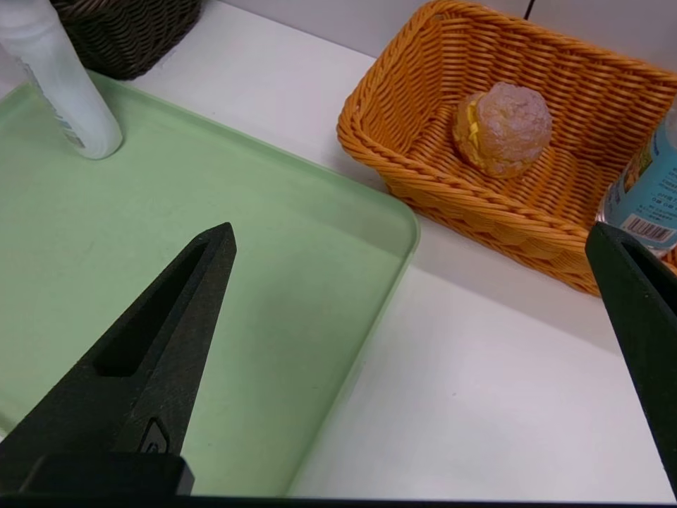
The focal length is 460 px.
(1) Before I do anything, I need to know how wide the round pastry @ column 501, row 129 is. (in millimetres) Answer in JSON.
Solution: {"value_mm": 75}
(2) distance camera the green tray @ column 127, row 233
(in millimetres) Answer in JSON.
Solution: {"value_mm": 346}
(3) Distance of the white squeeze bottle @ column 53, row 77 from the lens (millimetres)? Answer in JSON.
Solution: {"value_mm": 310}
